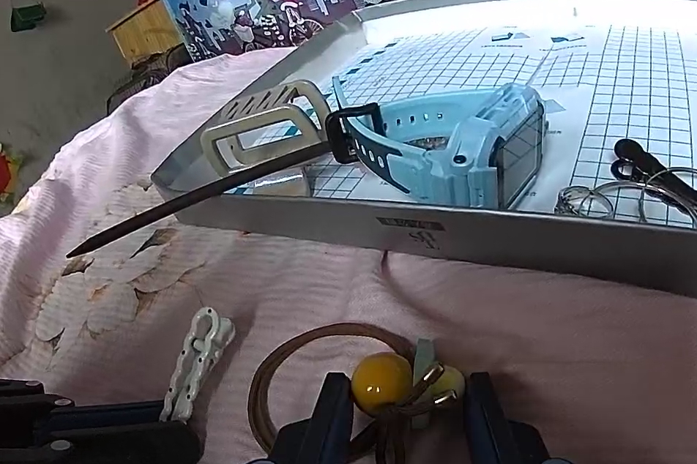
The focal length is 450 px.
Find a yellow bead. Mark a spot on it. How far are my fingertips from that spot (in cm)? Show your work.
Where the fingertips would meet: pixel (410, 396), depth: about 12.9 cm
Yellow bead: pixel (379, 382), depth: about 11.2 cm
Forward = object depth - fingertip depth = 11.2 - 12.9 = -1.7 cm
Right of the fingertips: about -0.8 cm
Down from the fingertips: about -0.9 cm
Straight-line distance = sqrt(forward^2 + right^2 + down^2) = sqrt((-1.7)^2 + (-0.8)^2 + (-0.9)^2) = 2.1 cm
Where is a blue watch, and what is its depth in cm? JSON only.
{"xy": [469, 147], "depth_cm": 13.1}
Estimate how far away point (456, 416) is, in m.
0.11
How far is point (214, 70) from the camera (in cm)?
46.7
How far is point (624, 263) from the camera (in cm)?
11.3
